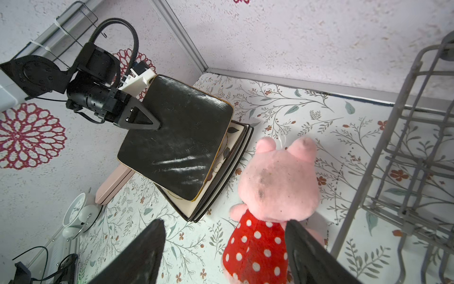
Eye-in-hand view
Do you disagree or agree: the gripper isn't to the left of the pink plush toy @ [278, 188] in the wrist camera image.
disagree
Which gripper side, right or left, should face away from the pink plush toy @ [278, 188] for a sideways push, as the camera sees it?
left
